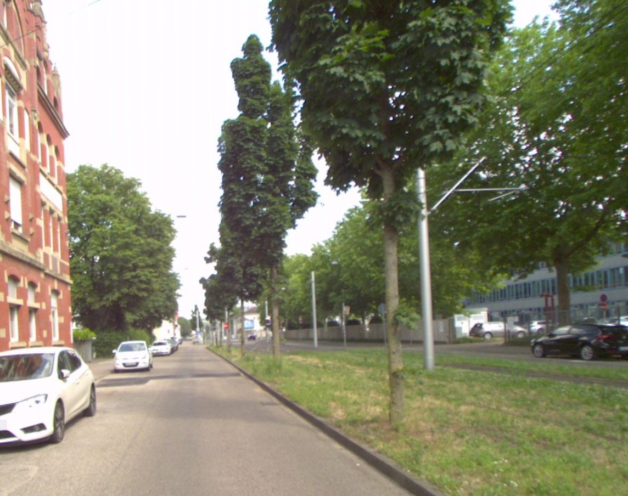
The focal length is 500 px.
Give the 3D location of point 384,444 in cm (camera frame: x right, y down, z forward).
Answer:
(86, 251, 645)

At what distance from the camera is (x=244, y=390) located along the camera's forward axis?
14272 mm

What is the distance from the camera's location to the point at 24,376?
8.89 meters

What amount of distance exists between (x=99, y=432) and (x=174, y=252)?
39.8 meters

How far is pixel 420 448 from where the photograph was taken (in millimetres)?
6217

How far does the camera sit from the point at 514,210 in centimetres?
2894

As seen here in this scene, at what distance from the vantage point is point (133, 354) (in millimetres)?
21947

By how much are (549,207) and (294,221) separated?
1617 cm

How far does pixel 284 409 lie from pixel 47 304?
1448 centimetres

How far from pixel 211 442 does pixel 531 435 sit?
450cm

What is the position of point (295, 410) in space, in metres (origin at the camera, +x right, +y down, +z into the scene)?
(-0.42, 3.32, 10.12)

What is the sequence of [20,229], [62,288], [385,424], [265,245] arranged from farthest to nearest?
[62,288] > [20,229] > [265,245] > [385,424]

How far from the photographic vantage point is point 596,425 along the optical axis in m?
8.10

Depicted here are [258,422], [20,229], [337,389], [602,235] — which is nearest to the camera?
[258,422]

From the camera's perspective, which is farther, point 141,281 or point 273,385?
point 141,281

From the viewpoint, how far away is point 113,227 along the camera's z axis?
37.9 metres

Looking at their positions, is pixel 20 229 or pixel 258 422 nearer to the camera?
pixel 258 422

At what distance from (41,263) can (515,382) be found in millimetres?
17488

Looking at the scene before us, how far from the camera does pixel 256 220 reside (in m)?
18.6

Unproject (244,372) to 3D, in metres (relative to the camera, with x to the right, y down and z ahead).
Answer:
(-2.90, 4.99, 19.80)

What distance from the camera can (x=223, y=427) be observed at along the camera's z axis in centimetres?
854

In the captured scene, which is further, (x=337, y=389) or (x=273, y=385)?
(x=273, y=385)

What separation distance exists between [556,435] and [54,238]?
73.7 ft
